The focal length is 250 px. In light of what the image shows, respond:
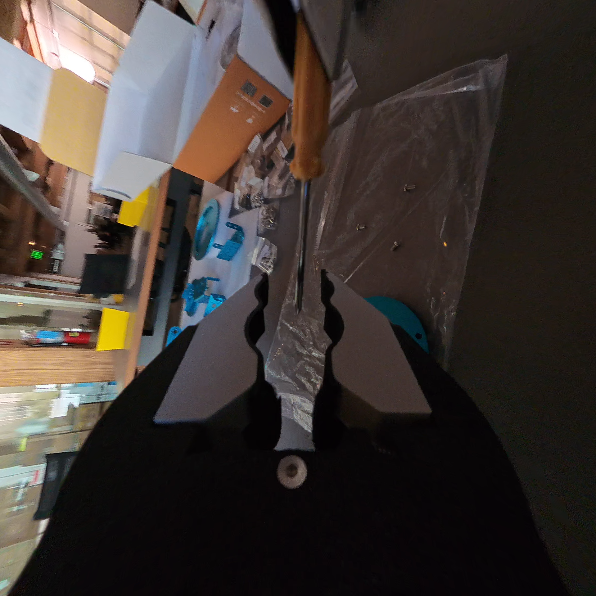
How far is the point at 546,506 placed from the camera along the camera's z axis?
0.115 metres

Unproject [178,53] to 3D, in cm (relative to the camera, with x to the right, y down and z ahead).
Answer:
(-28.2, -57.7, 59.1)

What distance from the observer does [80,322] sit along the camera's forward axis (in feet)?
13.436

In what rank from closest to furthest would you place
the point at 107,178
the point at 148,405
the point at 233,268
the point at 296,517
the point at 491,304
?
the point at 296,517
the point at 148,405
the point at 491,304
the point at 233,268
the point at 107,178

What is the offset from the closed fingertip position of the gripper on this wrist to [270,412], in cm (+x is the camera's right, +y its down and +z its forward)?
(-2.9, 13.3, 10.8)

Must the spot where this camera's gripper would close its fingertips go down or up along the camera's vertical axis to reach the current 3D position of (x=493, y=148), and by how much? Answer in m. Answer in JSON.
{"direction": "up", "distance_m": 0.077}

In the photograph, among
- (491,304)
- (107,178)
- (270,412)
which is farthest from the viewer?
(107,178)

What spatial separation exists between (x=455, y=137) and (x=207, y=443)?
22.3cm

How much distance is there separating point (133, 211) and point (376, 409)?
1673mm

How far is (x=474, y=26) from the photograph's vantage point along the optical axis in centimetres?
17.2

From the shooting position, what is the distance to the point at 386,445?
0.064 meters

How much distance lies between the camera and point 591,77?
0.125m

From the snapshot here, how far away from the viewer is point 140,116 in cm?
71.4

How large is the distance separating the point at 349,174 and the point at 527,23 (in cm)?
13.4

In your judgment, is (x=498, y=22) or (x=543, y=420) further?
(x=498, y=22)

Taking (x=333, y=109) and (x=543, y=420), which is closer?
(x=543, y=420)

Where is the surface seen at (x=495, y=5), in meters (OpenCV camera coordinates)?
(0.129, -0.192, 0.164)

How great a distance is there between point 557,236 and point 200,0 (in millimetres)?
1901

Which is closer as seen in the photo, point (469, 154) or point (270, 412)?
point (469, 154)

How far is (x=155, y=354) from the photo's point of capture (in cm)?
117.7

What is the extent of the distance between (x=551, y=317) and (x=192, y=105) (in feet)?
2.225

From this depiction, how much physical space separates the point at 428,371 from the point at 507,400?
0.094m

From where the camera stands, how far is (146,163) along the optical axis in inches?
19.74

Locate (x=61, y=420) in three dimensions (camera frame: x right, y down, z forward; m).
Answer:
(-3.054, 1.586, 3.230)

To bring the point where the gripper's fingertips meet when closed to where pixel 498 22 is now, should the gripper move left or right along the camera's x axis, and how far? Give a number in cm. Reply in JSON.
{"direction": "right", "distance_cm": 12.9}

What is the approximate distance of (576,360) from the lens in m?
0.115

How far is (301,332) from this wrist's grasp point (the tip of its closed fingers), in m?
0.119
